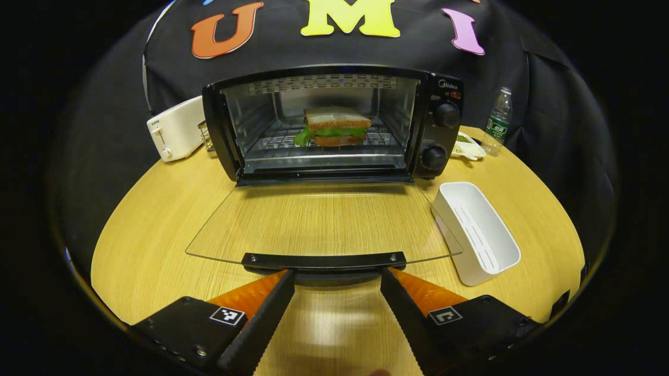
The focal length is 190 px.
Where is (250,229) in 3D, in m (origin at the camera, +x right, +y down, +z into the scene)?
(-0.113, 0.063, 0.232)

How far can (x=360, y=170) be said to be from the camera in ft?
0.91

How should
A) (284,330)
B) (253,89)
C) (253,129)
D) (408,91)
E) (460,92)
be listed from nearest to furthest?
(284,330) → (460,92) → (408,91) → (253,89) → (253,129)

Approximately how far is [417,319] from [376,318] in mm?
98

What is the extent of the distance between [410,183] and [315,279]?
225mm

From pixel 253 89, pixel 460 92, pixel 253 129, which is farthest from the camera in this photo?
pixel 253 129

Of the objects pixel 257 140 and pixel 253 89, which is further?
pixel 257 140

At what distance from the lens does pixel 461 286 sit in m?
0.15

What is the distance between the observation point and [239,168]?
10.62 inches

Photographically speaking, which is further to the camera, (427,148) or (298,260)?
(427,148)

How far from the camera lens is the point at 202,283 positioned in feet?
0.53

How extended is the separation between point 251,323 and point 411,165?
274 mm

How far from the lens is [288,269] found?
0.14 m

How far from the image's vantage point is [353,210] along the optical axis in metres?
0.25

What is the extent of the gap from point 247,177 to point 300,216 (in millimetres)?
114

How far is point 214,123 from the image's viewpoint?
0.21 metres

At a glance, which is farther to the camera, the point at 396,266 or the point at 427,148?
the point at 427,148

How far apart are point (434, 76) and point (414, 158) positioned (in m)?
0.14

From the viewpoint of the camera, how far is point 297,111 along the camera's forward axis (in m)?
0.41

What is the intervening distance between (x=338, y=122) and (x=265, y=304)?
27.3 cm

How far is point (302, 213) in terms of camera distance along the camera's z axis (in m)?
0.25

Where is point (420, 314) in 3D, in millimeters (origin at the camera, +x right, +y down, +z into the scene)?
(43, 74, 70)

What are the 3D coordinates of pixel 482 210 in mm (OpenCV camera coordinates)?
(198, 33, 197)
